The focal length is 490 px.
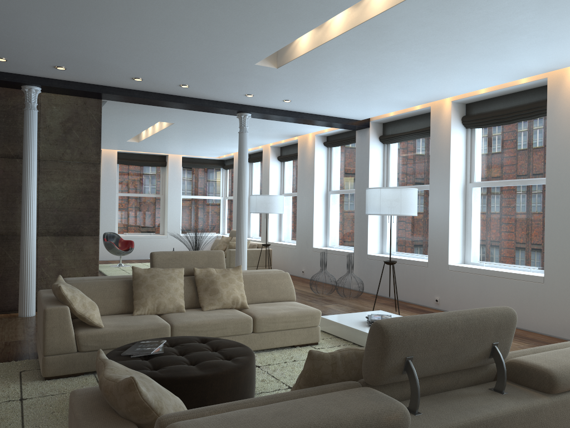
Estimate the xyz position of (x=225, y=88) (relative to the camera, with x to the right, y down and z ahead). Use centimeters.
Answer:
(-78, -166, 653)

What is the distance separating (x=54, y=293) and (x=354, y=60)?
370 cm

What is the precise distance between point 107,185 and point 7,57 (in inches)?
326

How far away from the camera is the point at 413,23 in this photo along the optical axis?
13.8 ft

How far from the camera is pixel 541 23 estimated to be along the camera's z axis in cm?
416

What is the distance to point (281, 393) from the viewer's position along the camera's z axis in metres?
1.80

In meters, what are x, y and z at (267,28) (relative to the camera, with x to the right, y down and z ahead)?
(-0.16, -1.65, 4.40)

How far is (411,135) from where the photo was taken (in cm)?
804

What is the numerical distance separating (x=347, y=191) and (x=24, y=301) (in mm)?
5934

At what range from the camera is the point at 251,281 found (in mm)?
5325

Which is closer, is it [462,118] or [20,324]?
[20,324]

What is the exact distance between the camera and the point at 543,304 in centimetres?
577

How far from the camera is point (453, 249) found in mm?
7078

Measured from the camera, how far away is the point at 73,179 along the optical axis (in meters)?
6.73

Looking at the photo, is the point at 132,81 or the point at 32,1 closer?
the point at 32,1

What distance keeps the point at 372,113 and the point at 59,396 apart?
6132 mm

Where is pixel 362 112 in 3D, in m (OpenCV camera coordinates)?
(1.25, -1.62, 7.92)

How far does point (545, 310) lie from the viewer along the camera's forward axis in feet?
18.8

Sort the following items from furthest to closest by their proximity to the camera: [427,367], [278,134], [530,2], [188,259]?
[278,134] > [188,259] > [530,2] > [427,367]

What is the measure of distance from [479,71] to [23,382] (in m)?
5.41

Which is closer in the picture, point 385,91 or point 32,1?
point 32,1

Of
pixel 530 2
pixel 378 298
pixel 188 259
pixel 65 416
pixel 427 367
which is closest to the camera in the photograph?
pixel 427 367

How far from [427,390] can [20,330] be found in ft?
16.3
